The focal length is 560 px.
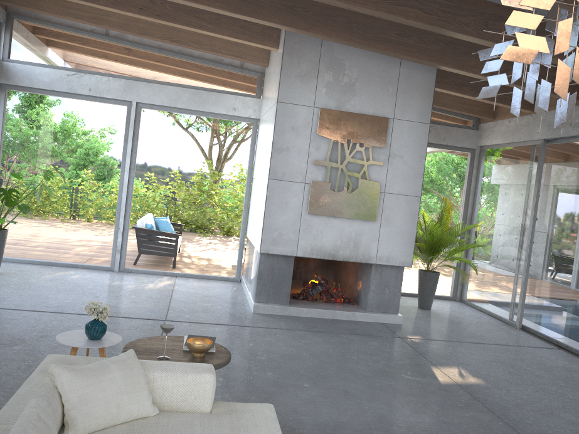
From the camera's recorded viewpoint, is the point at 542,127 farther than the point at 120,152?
No

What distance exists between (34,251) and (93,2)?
155 inches

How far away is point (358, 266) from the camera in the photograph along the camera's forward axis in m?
8.04

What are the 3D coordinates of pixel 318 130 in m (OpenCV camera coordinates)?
(0.36, -1.10, 7.01)

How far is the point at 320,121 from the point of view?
7007mm

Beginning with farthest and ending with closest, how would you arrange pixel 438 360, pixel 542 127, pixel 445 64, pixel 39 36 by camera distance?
pixel 39 36 > pixel 542 127 > pixel 445 64 > pixel 438 360

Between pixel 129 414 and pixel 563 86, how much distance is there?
8.24ft

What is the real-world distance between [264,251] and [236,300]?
3.51ft

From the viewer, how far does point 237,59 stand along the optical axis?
848 cm

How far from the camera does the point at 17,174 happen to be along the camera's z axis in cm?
812

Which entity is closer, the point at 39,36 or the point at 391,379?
the point at 391,379

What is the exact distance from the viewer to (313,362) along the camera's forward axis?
5.34m

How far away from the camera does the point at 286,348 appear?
5692 millimetres

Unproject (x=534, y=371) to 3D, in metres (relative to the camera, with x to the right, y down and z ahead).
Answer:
(2.59, 1.64, 5.88)

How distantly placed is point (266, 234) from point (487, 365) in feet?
9.75

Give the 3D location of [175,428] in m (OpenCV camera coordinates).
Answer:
(-0.59, 1.10, 2.93)

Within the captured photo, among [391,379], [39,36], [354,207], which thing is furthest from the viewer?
[39,36]

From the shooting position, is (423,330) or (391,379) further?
(423,330)

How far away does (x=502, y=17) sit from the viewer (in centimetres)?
545

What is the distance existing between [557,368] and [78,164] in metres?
7.19

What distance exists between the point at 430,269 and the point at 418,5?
466 centimetres

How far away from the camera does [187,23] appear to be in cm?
716

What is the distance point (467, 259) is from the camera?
28.5 ft
